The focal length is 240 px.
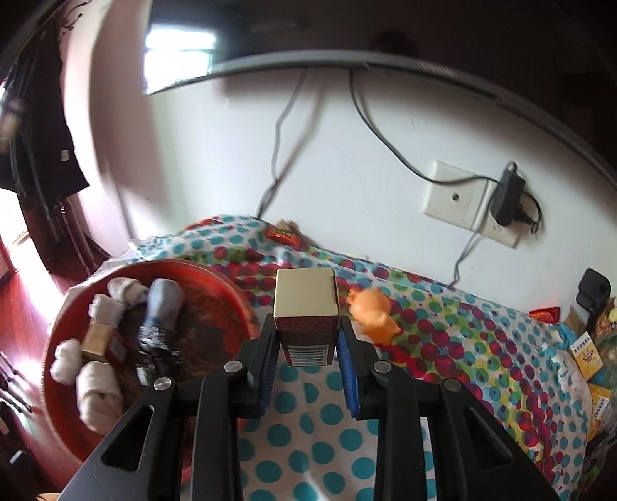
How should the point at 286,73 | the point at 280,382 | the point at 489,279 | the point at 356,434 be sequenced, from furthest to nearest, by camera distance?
the point at 489,279 → the point at 286,73 → the point at 280,382 → the point at 356,434

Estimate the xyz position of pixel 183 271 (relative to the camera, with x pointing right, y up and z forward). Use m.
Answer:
(-0.192, -0.015, 0.334)

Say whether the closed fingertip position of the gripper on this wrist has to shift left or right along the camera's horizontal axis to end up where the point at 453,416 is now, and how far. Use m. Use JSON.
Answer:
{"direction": "right", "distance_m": 0.042}

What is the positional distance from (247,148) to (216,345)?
1.135 ft

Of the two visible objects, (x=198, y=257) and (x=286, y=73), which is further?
(x=198, y=257)

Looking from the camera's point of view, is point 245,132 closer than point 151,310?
No

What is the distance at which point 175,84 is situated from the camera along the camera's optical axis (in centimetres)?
26.8

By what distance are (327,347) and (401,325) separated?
232mm

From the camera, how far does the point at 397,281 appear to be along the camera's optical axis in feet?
1.265

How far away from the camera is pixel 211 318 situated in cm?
30.1

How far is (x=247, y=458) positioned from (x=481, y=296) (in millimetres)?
452

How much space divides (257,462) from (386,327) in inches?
8.17

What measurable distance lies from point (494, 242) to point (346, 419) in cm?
34.6

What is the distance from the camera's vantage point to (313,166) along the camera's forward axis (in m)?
0.375

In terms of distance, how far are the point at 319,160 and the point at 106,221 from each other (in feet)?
4.091

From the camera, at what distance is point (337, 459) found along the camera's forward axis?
17.1cm

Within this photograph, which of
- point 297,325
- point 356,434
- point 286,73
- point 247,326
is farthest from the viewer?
point 286,73

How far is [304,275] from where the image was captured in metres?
0.114

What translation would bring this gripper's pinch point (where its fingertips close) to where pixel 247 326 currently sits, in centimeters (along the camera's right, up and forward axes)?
(-6.8, -3.7, 12.8)

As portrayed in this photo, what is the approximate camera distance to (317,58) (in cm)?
19.0

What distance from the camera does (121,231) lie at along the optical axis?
87.2 centimetres

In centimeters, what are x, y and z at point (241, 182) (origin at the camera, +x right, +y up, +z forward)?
(-13.3, 16.2, 45.2)

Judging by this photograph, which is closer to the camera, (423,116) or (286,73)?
(423,116)

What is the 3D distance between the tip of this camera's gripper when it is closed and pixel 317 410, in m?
0.149

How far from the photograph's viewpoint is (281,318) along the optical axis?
0.329ft

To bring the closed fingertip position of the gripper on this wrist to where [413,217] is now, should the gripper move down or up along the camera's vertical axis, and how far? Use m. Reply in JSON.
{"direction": "up", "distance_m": 0.107}

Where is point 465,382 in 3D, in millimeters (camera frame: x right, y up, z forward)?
(208, -159, 232)
